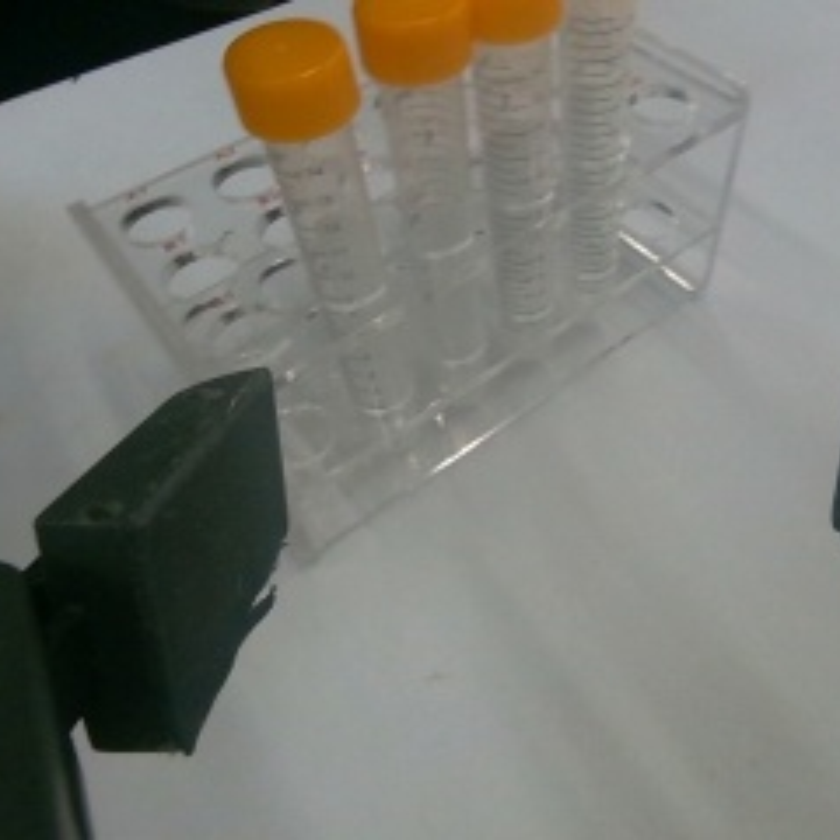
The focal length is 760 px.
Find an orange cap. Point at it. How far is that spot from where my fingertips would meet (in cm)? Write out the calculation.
Where the fingertips would meet: pixel (566, 464), depth ≈ 11.2 cm
Orange cap: pixel (288, 71), depth ≈ 12.0 cm
Forward = object depth - fingertip depth = 12.0 - 11.2 = 0.8 cm
Right of the fingertips ≈ -4.3 cm
Down from the fingertips ≈ -6.2 cm
Distance = √(forward² + right² + down²) = √(0.8² + (-4.3)² + (-6.2)²) = 7.6 cm
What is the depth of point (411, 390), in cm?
19.3
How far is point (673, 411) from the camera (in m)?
0.225
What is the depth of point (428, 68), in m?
0.131
